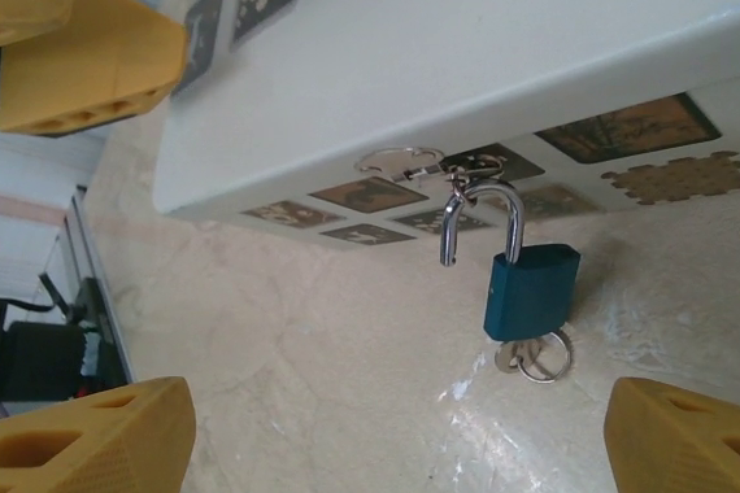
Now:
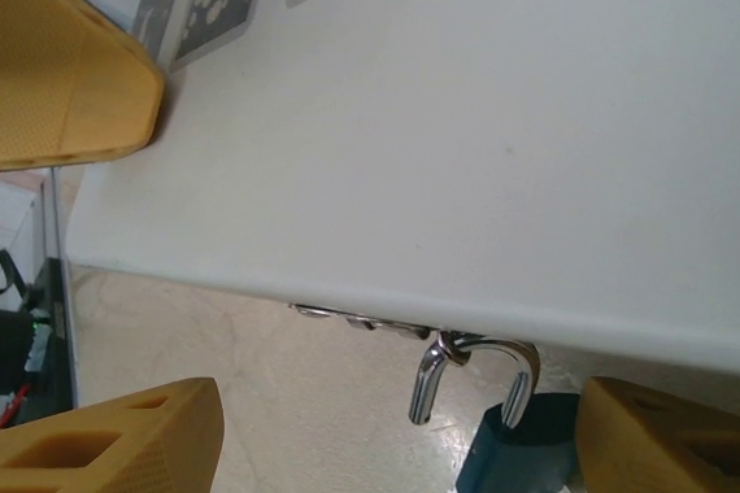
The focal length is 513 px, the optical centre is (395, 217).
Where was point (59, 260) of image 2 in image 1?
[95, 279]
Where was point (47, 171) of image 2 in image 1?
[69, 204]
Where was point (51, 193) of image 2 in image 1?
[76, 225]
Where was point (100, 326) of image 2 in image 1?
[148, 323]
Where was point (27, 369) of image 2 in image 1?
[83, 373]
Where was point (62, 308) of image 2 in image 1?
[106, 318]
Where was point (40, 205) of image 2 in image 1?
[67, 238]
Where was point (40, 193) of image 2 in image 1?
[65, 227]
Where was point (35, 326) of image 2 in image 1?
[85, 334]
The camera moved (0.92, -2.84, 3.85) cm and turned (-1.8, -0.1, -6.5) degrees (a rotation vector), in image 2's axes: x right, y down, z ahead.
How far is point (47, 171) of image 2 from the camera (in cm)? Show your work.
In image 1: (69, 204)
Lens distortion: small
Corrected for the turn = (69, 204) rotated by (1.8, 0.1, 6.5) degrees = (74, 151)
Shift in x = 74 - 47 = 27 px
Pixels from centre = 74 - 395 = -321 px
Depth = (focal length * move right - pixels from centre * move ahead) / shift = (513 * 0.92 - (-321) * 3.85) / 27 = (471.96 - (-1235.85)) / 27 = 1707.81 / 27 = 63.3 cm
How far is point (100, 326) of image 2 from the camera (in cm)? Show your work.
In image 1: (148, 323)
Lens distortion: small
Corrected for the turn = (148, 323) rotated by (1.8, 0.1, 6.5) degrees = (141, 278)
Shift in y = 278 - 326 = -48 px
Pixels from centre = 278 - 217 = 61 px
Depth = (focal length * move down - pixels from centre * move ahead) / shift = (513 * (-2.84) - 61 * 3.85) / (-48) = (-1456.92 - 234.85) / (-48) = -1691.77 / (-48) = 35.2 cm
